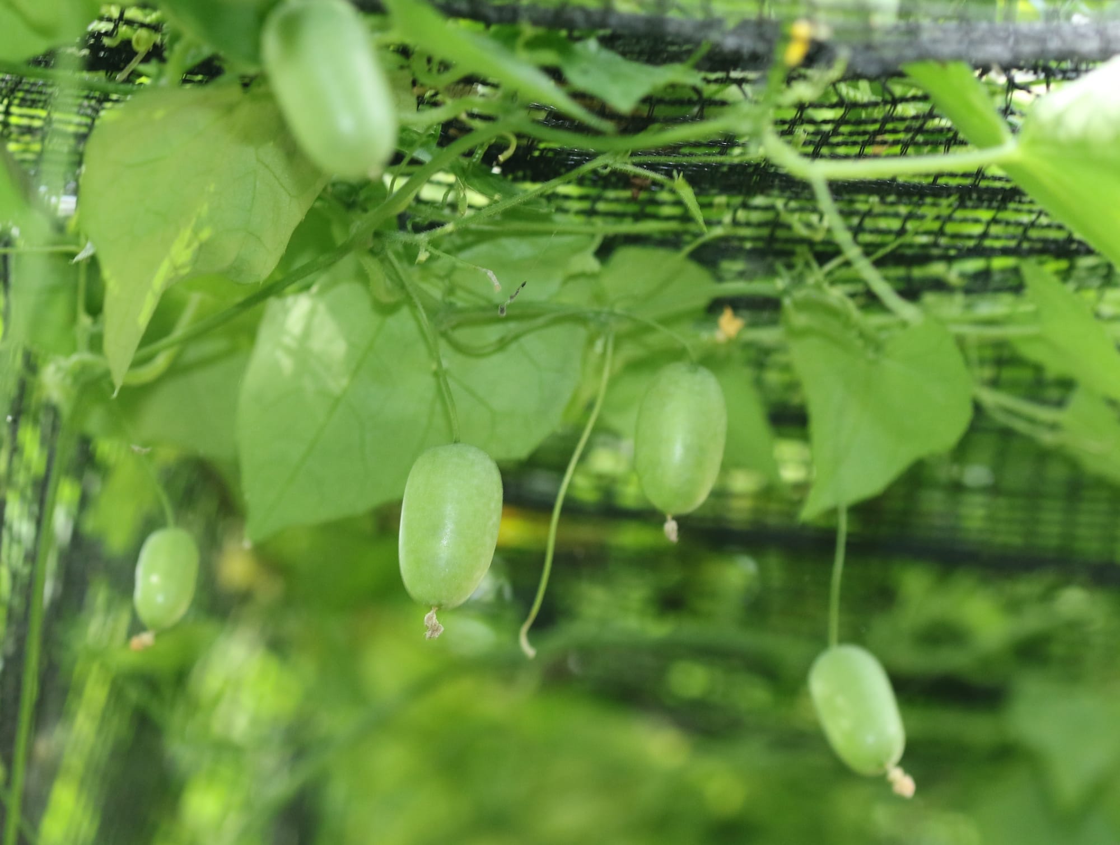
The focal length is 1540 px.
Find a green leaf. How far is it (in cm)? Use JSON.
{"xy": [378, 404], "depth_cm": 30.0}
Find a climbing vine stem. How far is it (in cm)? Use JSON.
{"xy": [563, 492], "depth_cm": 29.1}
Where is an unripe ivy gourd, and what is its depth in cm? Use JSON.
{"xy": [449, 526], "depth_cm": 23.8}
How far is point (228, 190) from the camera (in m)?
0.253
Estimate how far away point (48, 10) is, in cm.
23.5
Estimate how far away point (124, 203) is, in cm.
24.9
